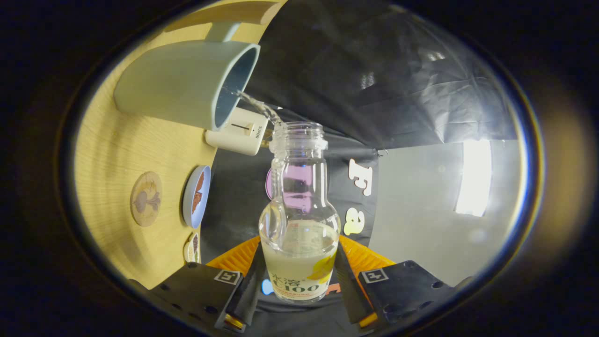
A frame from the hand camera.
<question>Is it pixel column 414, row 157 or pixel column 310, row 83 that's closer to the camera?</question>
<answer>Pixel column 310, row 83.</answer>
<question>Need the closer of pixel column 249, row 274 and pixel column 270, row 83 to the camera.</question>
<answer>Pixel column 249, row 274.</answer>
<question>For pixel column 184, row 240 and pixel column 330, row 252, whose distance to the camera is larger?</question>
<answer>Pixel column 184, row 240.</answer>
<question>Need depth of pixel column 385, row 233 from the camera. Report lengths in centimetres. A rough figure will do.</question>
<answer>Roughly 152 centimetres.</answer>
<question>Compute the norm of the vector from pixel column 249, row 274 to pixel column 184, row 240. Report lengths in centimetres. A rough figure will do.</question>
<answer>Roughly 37 centimetres.</answer>
